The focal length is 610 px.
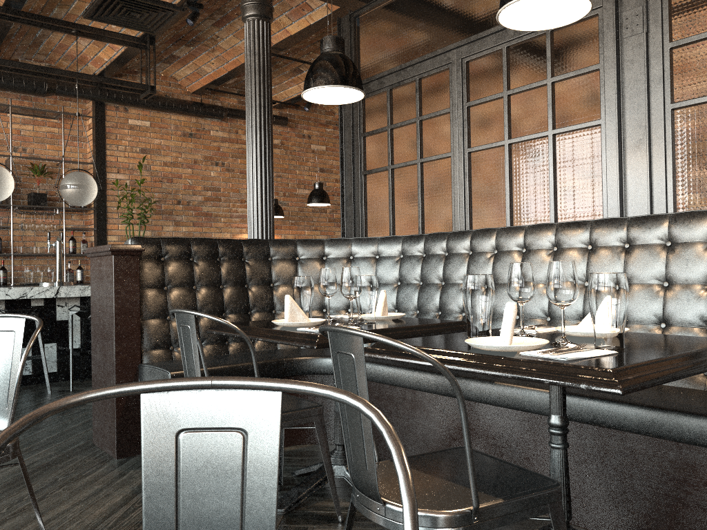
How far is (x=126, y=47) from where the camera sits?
6.75 metres

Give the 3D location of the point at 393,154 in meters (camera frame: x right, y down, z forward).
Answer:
(0.30, -0.83, 4.60)

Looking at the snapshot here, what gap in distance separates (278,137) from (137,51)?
2836 mm

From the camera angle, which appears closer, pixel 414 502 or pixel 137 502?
pixel 414 502

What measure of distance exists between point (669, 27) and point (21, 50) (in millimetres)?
6967

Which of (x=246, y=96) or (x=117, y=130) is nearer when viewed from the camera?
(x=246, y=96)

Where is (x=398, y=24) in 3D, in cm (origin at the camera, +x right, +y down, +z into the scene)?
(33, -179, 456)

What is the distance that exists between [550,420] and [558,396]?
8 centimetres

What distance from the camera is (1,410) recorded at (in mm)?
2137

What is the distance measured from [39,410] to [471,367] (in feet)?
3.66

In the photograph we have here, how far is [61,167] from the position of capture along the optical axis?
25.5 ft

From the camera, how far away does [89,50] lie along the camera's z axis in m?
7.12

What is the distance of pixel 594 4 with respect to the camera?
3.30m

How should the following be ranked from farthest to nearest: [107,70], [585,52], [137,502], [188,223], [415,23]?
[188,223], [107,70], [415,23], [585,52], [137,502]

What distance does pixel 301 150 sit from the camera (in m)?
9.57

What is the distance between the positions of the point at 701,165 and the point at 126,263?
2.96 m

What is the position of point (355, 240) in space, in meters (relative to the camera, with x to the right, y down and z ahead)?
(0.02, -0.16, 4.04)

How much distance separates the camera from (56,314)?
5.74 meters

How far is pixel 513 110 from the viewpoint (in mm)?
3757

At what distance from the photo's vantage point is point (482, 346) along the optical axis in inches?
65.5

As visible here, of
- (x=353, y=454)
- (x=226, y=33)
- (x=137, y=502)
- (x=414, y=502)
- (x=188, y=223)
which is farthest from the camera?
(x=188, y=223)

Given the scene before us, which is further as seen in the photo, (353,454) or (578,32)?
(578,32)

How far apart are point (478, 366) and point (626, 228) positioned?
153 centimetres
